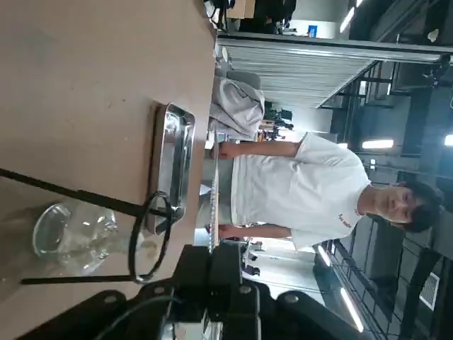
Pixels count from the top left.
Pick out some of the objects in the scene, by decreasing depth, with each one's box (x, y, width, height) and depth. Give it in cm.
- gray chair: [214, 68, 47, 22], 185.6 cm
- silver metal tray: [146, 103, 49, 131], 61.6 cm

